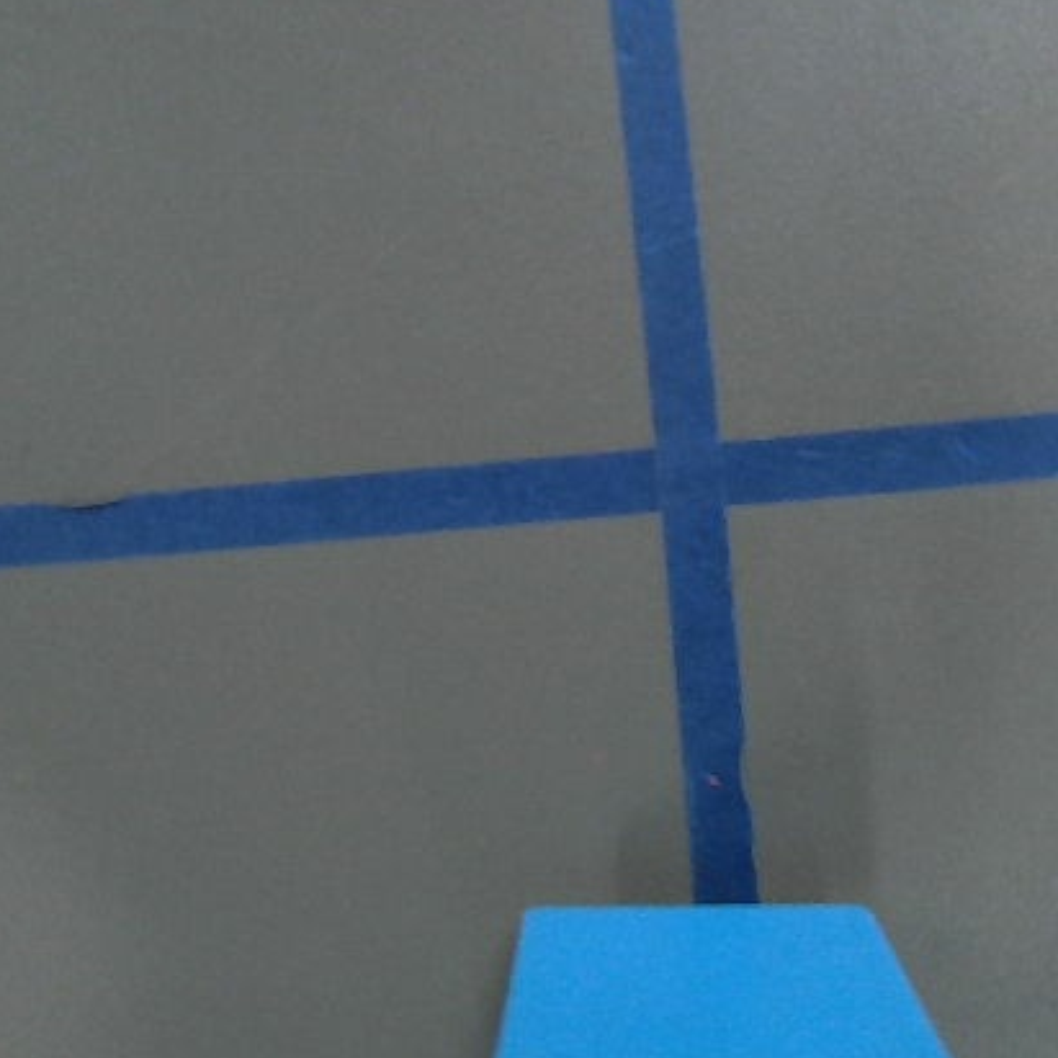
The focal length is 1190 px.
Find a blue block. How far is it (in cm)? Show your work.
Pixel: (673, 1010)
Edge pixels: (505, 1012), (925, 1012)
Size in the image = 925 - 505 = 420 px
Physical size: about 4.6 cm
Distance from the camera = focal length * physical size / size in the image = 1190 * 4.6 / 420 = 13.0 cm
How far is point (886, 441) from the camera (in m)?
0.183
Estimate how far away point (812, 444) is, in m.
0.184
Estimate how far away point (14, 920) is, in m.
0.192
